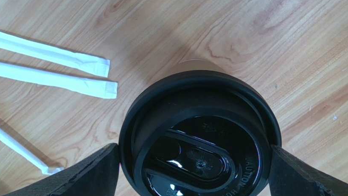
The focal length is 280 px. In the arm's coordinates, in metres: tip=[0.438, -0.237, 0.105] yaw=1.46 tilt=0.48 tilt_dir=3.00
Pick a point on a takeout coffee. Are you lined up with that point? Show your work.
Takeout coffee: pixel (199, 143)
Where the gripper would land: (193, 153)
Error right in the image ≈ 0.003 m
Error up in the image ≈ 0.012 m
Image right, in the arm's axes = (cos(yaw), sin(yaw)) = (cos(1.46), sin(1.46)) = (0.111, 0.994)
Image up, in the arm's axes = (-sin(yaw), cos(yaw)) = (-0.994, 0.111)
Move = error right × image right + error up × image up = 0.003 × (0.111, 0.994) + 0.012 × (-0.994, 0.111) = (-0.012, 0.004) m
Target = tip + move = (0.438, -0.237) + (-0.012, 0.004) = (0.426, -0.233) m
Length of the move = √((-0.012)² + 0.004²) = 0.013 m
Lined up (within 0.02 m)? 0.013 < 0.02, so yes
